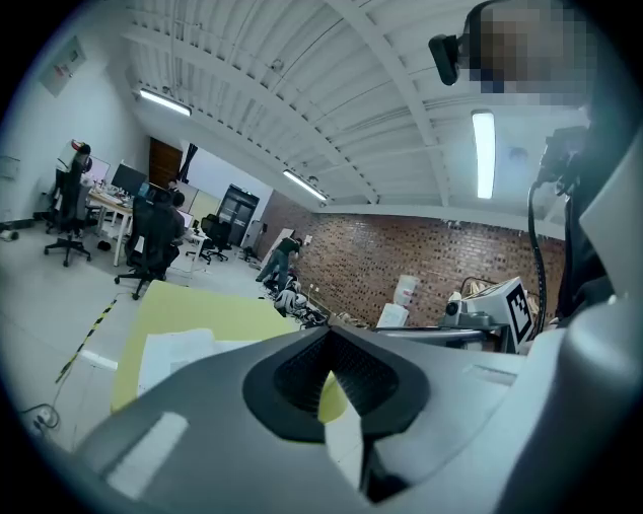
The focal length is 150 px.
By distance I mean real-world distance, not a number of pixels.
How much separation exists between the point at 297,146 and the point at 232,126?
4.895 ft

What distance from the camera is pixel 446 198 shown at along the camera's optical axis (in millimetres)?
2027

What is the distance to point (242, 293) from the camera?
2623 mm

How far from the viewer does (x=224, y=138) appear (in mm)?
2631

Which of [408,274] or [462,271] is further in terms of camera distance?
[408,274]

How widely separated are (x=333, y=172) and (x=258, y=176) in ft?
6.605

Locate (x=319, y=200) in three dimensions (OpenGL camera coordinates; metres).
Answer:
(-0.051, 1.807, -4.686)

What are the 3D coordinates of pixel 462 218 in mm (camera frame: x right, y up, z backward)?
(2266, 608, -1885)

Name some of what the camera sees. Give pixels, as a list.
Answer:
- book (173, 350)

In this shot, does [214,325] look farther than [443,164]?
No

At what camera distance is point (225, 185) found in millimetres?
5214

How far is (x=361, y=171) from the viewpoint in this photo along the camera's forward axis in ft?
8.793

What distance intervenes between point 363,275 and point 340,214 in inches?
72.62

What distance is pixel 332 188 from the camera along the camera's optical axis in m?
3.814

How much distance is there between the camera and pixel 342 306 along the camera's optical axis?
3.144 m

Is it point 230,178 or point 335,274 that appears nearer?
point 335,274

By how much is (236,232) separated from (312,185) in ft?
12.849

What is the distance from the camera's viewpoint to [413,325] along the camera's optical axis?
2.075m
